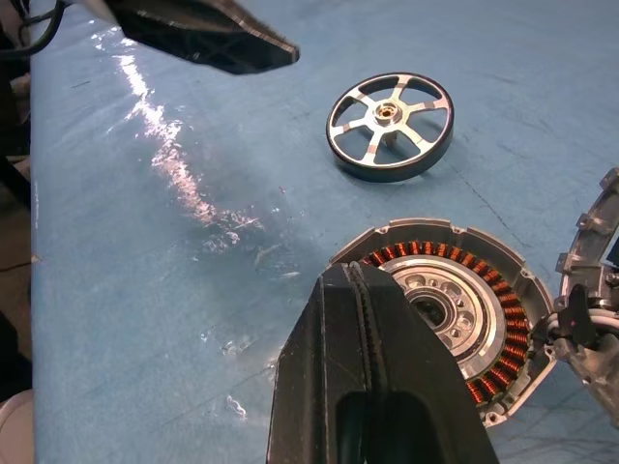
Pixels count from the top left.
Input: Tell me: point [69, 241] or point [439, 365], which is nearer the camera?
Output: point [439, 365]
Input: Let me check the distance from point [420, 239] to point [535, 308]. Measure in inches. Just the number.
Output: 2.2
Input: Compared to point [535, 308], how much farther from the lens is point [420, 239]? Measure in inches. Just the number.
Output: 1.1
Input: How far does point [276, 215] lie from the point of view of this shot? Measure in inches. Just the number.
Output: 9.5
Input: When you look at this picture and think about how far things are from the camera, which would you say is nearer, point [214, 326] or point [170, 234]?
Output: point [214, 326]
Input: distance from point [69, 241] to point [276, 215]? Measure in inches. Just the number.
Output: 5.7
